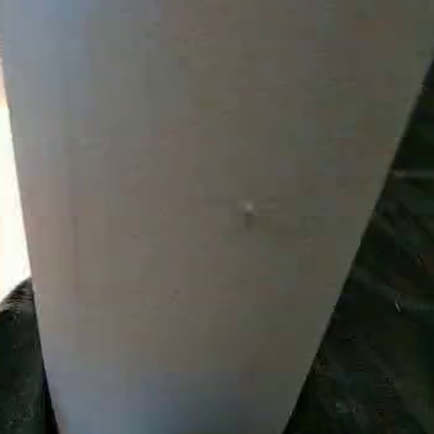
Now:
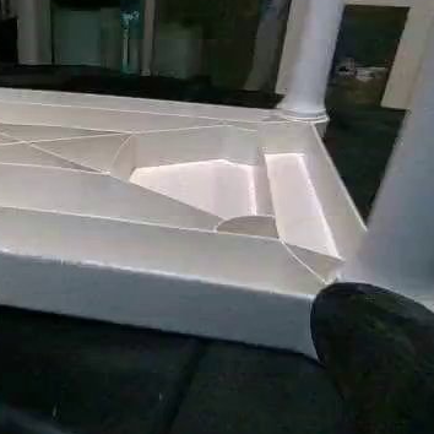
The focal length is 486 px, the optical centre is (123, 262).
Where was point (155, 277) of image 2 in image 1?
out of view
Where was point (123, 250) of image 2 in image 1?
out of view
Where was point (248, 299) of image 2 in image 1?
out of view
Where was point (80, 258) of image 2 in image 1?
out of view
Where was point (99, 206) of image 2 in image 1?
out of view
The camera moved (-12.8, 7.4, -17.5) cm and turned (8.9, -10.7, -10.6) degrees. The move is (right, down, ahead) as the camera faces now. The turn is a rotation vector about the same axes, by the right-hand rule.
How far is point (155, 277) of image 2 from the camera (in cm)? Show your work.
Match in image 1: out of view, so can't triangulate
Depth ≈ 22.5 cm
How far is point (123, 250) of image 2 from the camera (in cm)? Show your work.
Match in image 1: out of view, so can't triangulate
Depth ≈ 22.7 cm
